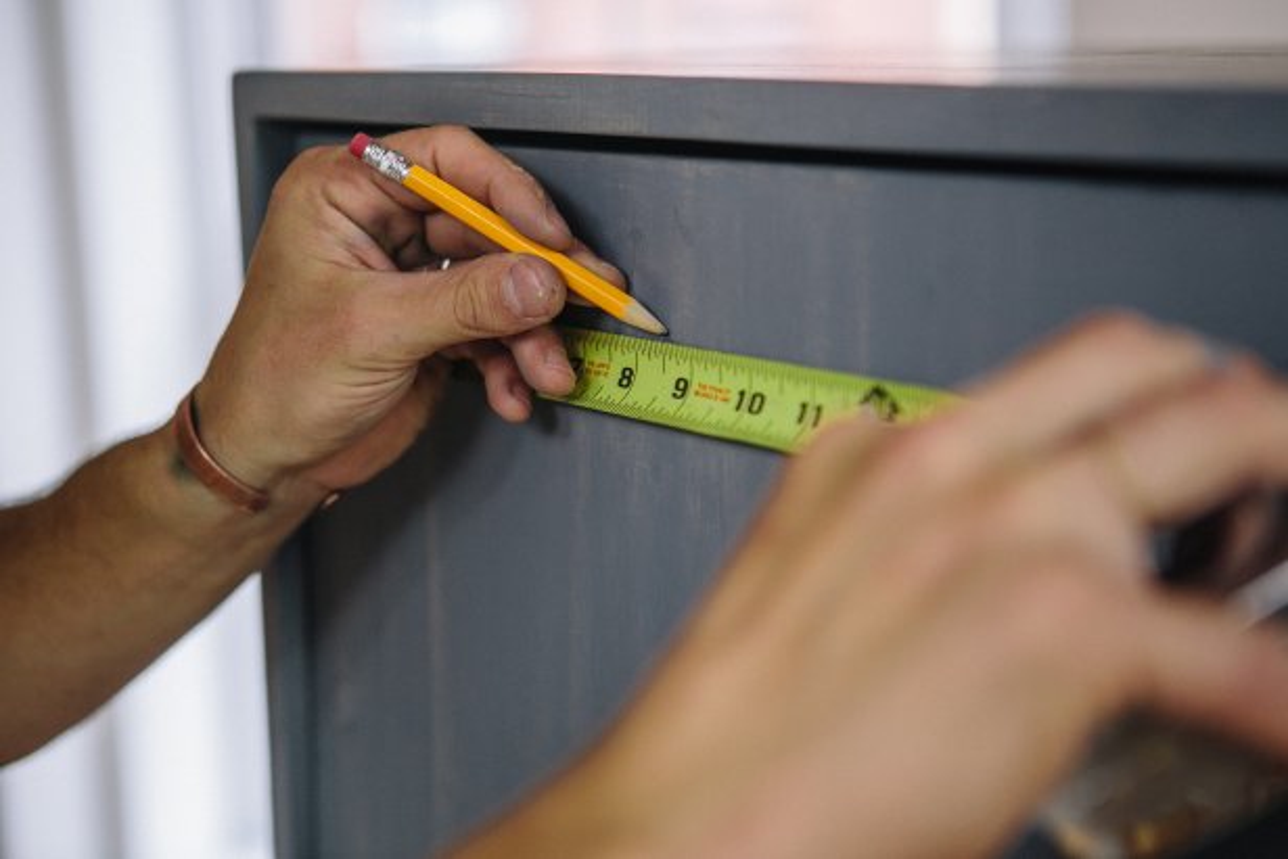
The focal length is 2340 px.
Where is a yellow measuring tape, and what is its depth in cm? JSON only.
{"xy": [728, 391], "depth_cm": 87.8}
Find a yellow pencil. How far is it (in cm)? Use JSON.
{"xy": [500, 230], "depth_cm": 93.5}
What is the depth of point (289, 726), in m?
1.14
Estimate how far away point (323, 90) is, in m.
1.03
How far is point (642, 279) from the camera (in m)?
0.91
